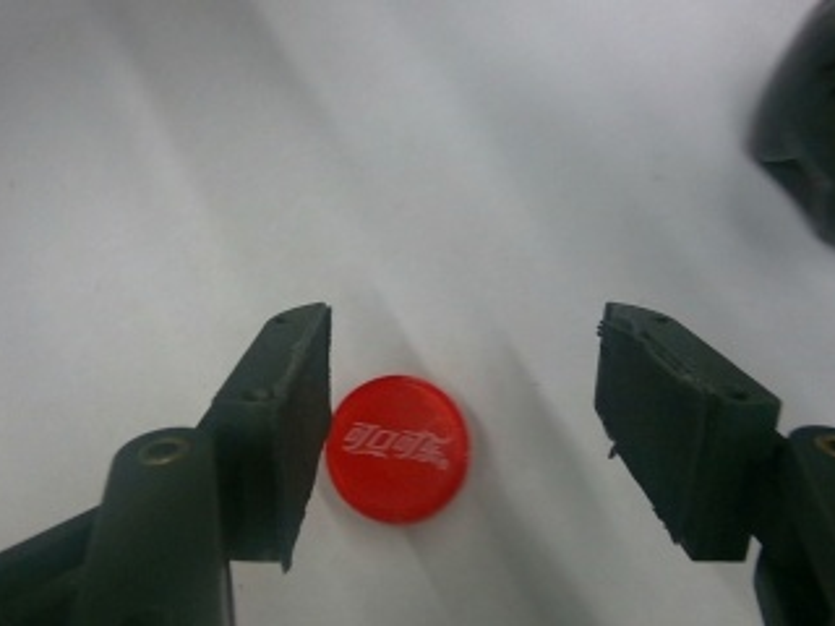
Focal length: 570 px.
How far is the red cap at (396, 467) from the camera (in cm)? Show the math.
Real size: about 2.9 cm
Endpoints: (396, 376), (396, 522)
Size in pixels = 522 - 376 = 146 px
Distance from the camera = focal length * real size / size in pixels = 570 * 2.9 / 146 = 11.3 cm
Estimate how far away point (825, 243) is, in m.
0.128
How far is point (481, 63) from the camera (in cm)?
15.1
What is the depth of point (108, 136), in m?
0.152
